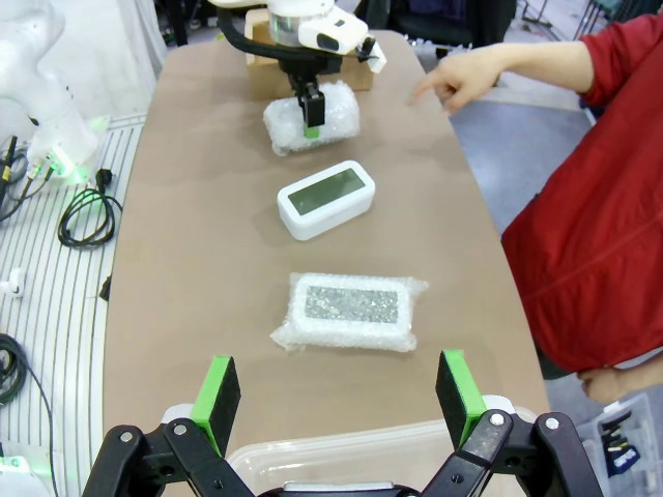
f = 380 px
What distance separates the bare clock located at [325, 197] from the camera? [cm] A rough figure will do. 52
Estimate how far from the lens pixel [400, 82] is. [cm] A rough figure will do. 74
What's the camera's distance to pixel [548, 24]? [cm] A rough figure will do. 287
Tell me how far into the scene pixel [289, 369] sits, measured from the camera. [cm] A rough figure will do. 45
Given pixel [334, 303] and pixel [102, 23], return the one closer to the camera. pixel [334, 303]
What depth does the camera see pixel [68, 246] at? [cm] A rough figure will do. 66
